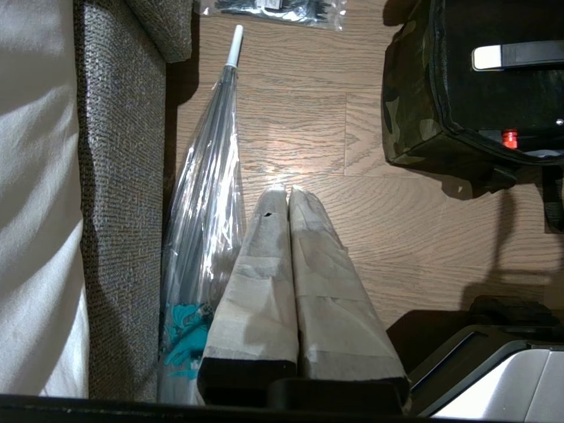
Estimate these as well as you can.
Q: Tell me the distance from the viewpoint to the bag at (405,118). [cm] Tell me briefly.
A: The z-distance from the camera to the bag at (405,118) is 53.4 centimeters.
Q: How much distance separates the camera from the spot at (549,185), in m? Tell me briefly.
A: Measured from the camera, the spot at (549,185) is 0.617 meters away.
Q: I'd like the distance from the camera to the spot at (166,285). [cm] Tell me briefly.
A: Seen from the camera, the spot at (166,285) lies at a depth of 51.7 centimeters.
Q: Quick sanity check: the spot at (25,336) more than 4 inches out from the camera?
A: yes
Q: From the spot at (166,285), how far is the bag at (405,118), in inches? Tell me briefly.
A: The distance separating the spot at (166,285) and the bag at (405,118) is roughly 15.8 inches.
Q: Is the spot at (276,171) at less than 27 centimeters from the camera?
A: no
